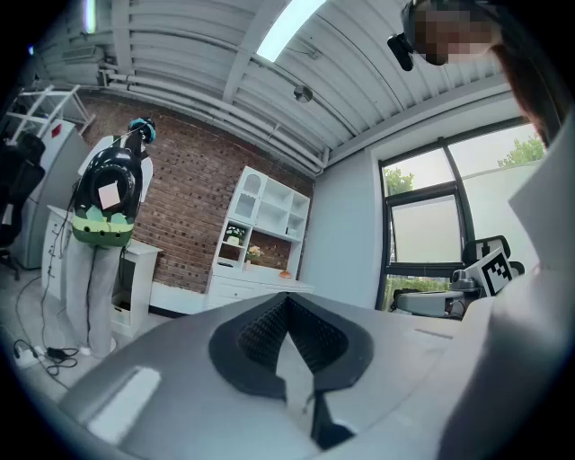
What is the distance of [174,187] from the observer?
128.4 centimetres

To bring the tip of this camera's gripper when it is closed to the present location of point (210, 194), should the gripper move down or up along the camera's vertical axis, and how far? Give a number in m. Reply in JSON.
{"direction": "up", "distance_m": 0.465}

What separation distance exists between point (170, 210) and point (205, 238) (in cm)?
52.1

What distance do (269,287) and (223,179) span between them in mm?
1435

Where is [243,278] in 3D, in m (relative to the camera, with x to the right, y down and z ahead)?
(-0.367, 0.415, 1.052)

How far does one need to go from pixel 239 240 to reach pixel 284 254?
2.588 ft

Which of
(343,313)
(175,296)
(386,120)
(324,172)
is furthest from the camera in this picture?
(324,172)

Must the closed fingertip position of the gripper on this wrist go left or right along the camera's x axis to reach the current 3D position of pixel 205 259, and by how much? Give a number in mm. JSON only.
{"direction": "left", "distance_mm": 965}

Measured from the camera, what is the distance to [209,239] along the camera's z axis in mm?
1474

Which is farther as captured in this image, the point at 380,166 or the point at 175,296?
the point at 380,166

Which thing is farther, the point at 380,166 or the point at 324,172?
the point at 324,172

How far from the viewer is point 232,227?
4.489ft

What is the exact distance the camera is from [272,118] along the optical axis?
175.3 centimetres

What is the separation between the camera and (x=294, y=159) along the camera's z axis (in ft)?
6.879

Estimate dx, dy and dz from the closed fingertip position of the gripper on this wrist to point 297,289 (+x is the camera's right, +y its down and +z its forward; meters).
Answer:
(0.093, 0.556, 1.152)

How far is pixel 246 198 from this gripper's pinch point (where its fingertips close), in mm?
1473

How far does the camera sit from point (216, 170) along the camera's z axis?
5.156ft

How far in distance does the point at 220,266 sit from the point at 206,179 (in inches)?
42.64

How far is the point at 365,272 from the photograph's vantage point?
4.234 ft

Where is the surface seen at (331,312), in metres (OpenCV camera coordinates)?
(0.023, 0.044, 0.063)

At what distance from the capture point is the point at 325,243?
1873 millimetres

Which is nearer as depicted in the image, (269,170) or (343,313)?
(343,313)

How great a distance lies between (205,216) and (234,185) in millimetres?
549

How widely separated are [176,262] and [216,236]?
1.792 feet

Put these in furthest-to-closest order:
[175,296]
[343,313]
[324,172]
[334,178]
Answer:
[324,172], [334,178], [175,296], [343,313]

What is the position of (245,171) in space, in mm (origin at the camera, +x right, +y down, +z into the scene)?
(-483, -656, 1465)

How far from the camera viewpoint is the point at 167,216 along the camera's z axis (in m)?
1.228
